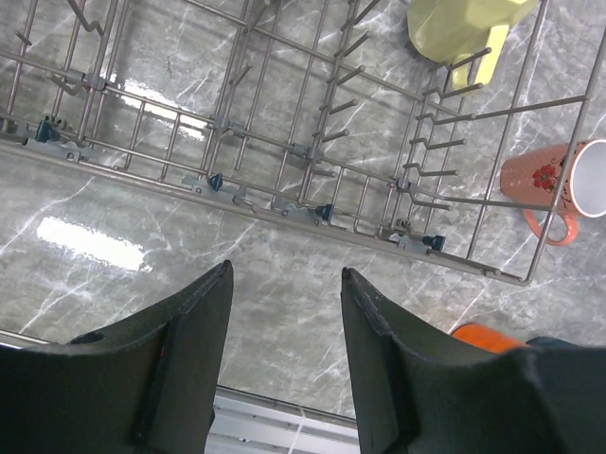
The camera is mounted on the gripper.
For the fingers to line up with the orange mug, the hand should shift 10.4 in right.
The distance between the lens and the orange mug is 16.4 in.
